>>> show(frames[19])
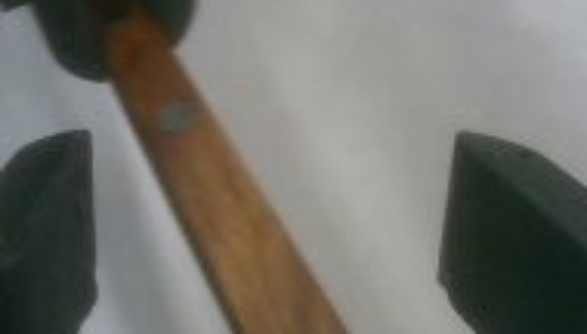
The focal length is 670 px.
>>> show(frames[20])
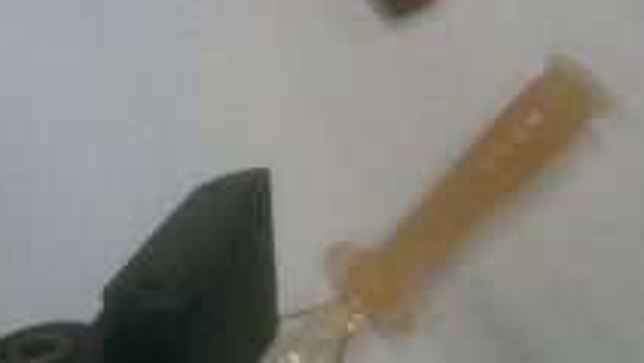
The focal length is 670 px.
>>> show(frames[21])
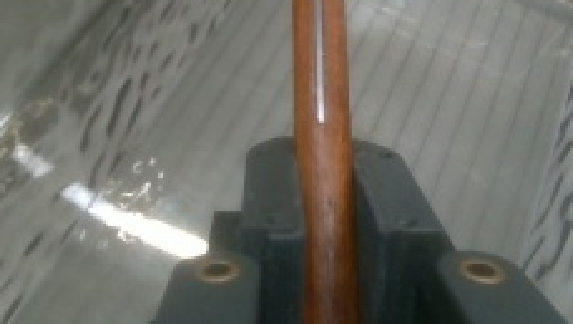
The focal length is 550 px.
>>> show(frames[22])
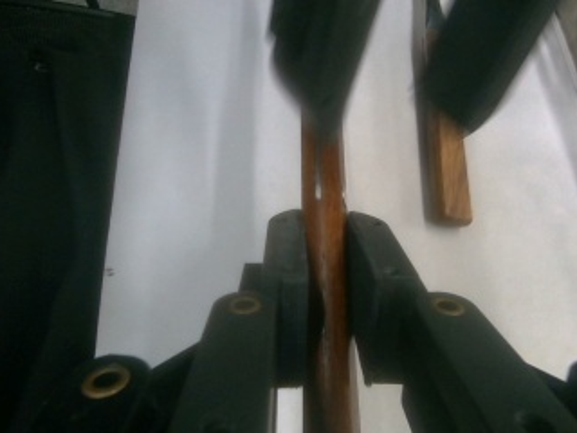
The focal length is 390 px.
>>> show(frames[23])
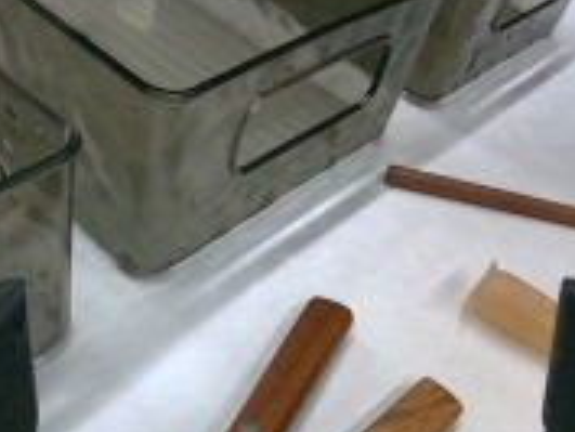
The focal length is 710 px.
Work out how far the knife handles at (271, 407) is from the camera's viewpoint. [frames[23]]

About 7.8 in.

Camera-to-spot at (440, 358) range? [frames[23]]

About 9.5 in.

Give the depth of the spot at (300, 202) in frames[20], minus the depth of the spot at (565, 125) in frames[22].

-1.1 in.

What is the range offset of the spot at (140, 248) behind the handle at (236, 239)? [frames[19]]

About 2.7 in.

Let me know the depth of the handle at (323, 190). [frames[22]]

About 3.4 in.

